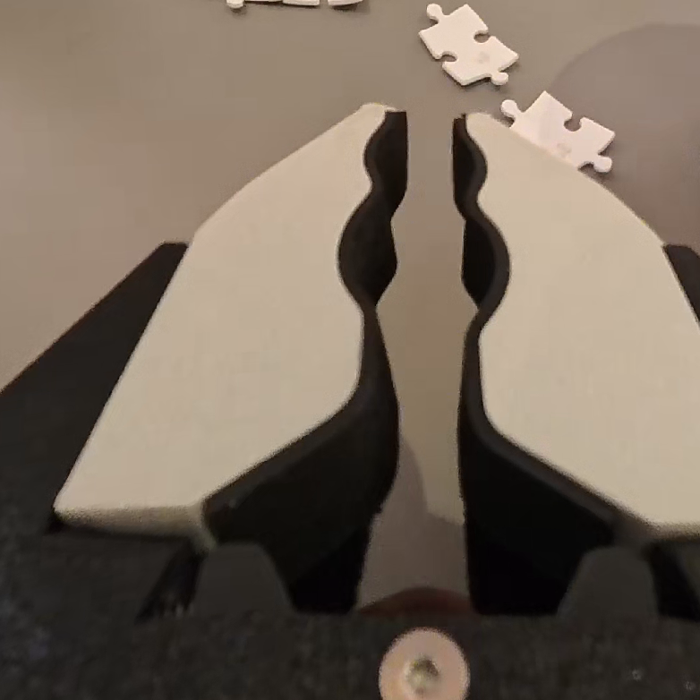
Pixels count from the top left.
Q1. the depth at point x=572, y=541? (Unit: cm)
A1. I'd estimate 7.2 centimeters.

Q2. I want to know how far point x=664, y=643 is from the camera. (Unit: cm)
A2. It's roughly 5.5 centimeters from the lens.

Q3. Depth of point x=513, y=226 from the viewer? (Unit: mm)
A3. It's about 93 millimeters away.

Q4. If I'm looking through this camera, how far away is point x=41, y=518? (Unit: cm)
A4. Point x=41, y=518 sits about 7.1 centimeters away.

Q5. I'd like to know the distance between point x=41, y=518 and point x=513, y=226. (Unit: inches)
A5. 2.4 inches

